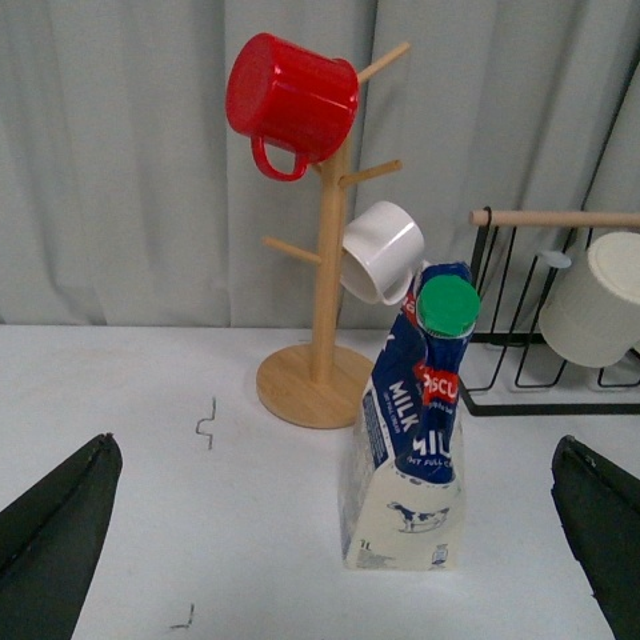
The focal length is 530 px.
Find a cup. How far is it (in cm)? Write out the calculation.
Position in the image: (291, 100)
Endpoints: (264, 174), (308, 50)
Span in pixels = sqrt((308 - 264)^2 + (174 - 50)^2) = 132 px
Actual span ≈ 8.5 cm
Depth = focal length * actual span / span in pixels = 530 * 8.5 / 132 = 34.1 cm
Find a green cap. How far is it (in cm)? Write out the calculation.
Position in the image: (447, 296)
Endpoints: (419, 305), (479, 305)
Span in pixels = 479 - 419 = 60 px
Actual span ≈ 2.9 cm
Depth = focal length * actual span / span in pixels = 530 * 2.9 / 60 = 25.6 cm
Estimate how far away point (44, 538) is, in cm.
7.4
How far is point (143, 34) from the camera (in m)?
0.440
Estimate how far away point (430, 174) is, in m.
0.497
